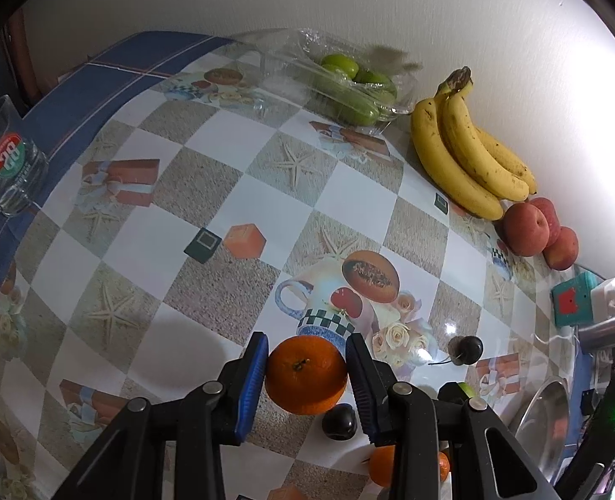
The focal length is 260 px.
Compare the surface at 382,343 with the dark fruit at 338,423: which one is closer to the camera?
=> the dark fruit at 338,423
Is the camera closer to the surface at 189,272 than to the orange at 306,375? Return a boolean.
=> false
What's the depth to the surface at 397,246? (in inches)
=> 8.7 inches
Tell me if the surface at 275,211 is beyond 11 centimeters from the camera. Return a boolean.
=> true
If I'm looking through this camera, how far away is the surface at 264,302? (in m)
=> 0.178 meters
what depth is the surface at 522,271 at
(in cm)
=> 26.9 centimeters
